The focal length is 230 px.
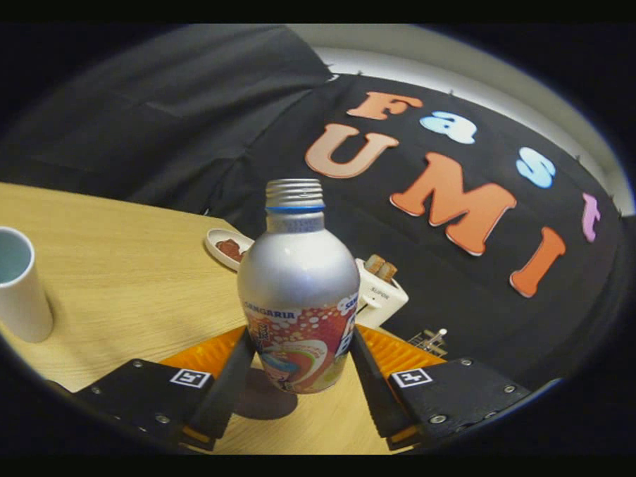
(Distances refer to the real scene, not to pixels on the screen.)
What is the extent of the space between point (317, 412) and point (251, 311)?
8.27 inches

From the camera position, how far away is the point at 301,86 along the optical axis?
2.633 feet

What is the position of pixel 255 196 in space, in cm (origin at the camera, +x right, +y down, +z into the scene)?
(-23.9, -18.6, 85.4)

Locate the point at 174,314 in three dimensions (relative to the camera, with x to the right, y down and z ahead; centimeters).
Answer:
(-16.8, 10.2, 22.0)

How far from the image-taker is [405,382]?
0.066m

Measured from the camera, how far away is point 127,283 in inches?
8.06

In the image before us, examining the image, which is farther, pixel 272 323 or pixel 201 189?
pixel 201 189

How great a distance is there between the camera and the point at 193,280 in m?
0.313

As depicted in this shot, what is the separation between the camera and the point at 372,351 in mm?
103

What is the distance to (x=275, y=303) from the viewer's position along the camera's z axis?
0.092 m

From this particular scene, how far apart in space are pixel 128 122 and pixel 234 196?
55.0 centimetres

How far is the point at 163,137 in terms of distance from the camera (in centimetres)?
58.8

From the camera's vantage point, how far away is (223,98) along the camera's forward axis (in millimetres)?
641

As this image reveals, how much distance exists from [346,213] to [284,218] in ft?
2.185

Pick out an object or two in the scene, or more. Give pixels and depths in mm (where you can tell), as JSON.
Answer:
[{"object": "wooden table", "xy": [135, 282], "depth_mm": 218}, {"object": "white cup", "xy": [12, 282]}, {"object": "silver bottle", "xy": [298, 289], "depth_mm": 92}]

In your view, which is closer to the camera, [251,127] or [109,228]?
[109,228]

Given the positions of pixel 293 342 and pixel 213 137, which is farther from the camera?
pixel 213 137

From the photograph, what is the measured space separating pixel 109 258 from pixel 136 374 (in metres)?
0.266
